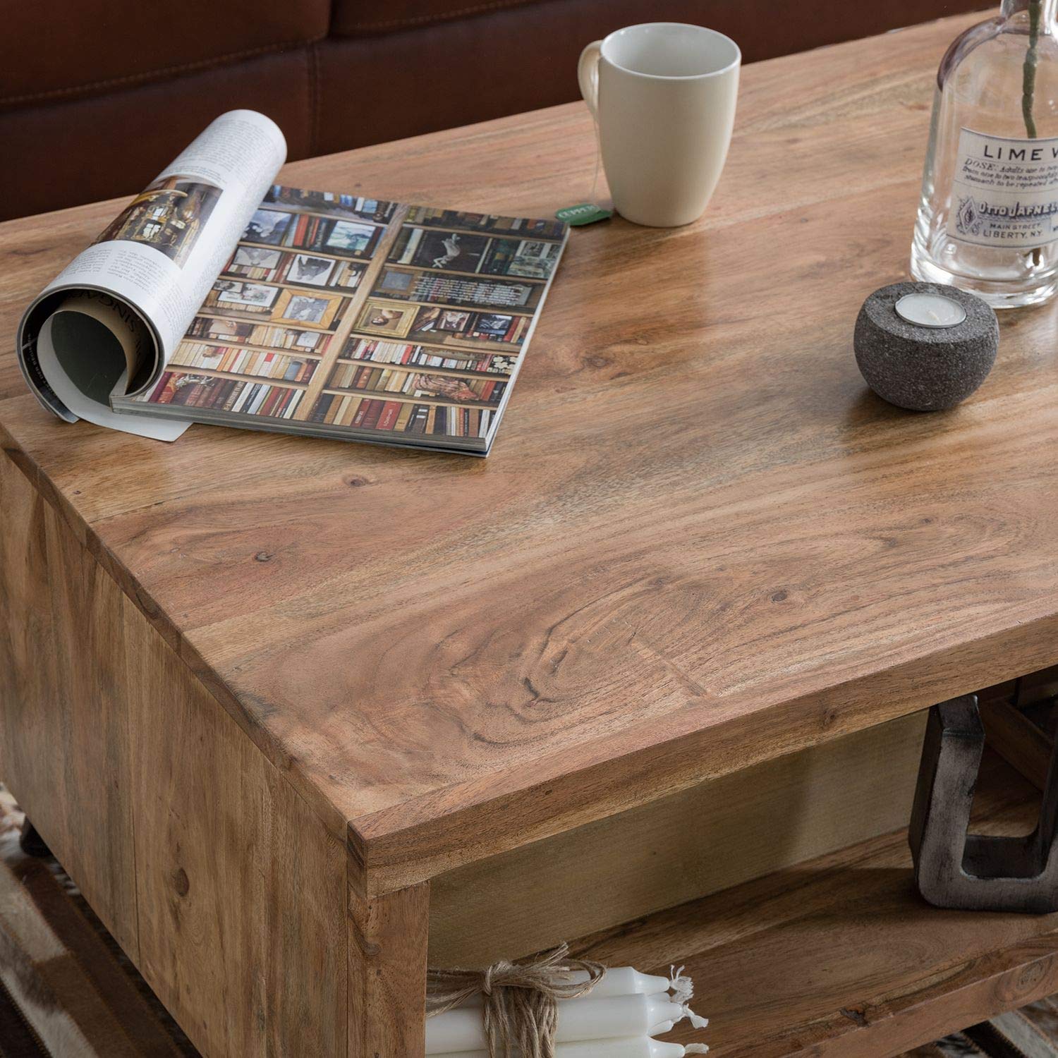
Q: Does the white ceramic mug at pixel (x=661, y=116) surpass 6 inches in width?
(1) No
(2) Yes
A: 1
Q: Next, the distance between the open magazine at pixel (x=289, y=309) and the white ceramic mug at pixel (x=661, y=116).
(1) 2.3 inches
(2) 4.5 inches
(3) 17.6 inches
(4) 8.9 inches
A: 4
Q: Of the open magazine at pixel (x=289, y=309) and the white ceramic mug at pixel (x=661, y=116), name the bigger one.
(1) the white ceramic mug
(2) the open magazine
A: 2
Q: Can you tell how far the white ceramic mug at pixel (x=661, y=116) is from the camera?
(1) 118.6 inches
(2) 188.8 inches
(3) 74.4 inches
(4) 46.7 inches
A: 4
